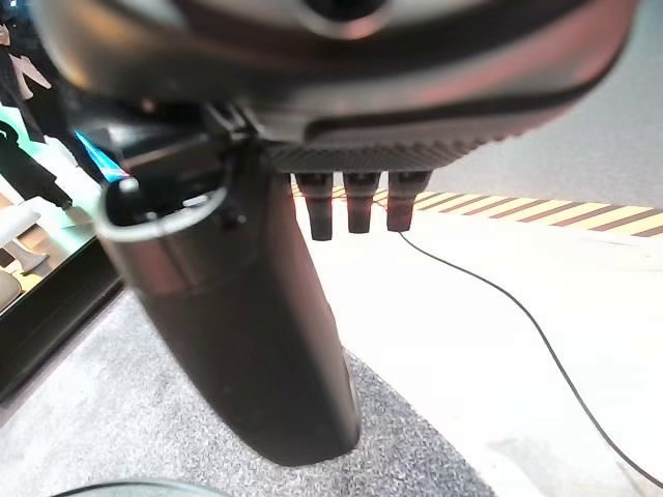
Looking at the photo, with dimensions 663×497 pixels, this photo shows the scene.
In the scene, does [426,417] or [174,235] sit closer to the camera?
[174,235]

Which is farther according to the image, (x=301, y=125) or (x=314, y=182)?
(x=314, y=182)

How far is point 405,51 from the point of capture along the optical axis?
44 mm

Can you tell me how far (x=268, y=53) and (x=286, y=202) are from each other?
28 millimetres

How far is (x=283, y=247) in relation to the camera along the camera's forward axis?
0.064 m

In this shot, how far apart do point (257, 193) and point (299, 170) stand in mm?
14

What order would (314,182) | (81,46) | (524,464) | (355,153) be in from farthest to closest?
(524,464), (314,182), (355,153), (81,46)

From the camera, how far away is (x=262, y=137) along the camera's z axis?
0.054 meters

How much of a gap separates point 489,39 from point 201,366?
7.3 cm

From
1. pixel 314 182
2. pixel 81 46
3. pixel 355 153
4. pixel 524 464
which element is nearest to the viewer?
pixel 81 46

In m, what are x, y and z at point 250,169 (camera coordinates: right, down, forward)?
(-0.015, -0.016, 0.057)

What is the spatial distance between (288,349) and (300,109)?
48 mm

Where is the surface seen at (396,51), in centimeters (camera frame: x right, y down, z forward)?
(0.9, -2.9, 4.4)

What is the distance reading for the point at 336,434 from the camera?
87mm

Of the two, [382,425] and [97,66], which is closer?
[97,66]

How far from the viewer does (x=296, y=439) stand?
8.1 cm

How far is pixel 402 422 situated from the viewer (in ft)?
1.166

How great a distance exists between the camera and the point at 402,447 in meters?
0.336

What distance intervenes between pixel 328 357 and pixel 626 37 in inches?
3.20

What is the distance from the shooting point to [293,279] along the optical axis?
0.220ft

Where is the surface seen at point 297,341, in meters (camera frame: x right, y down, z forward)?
(-0.007, 0.019, 0.070)

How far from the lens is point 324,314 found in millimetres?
80

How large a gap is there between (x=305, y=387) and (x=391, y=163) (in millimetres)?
57
